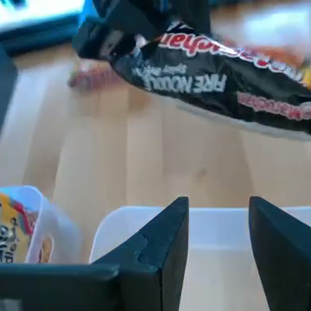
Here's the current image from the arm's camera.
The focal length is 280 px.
From the viewpoint of this photo, the maroon packet near (x=232, y=82) is 7 in away.
The gripper, to aim squarely at the maroon packet near (x=232, y=82), must move in the image up.
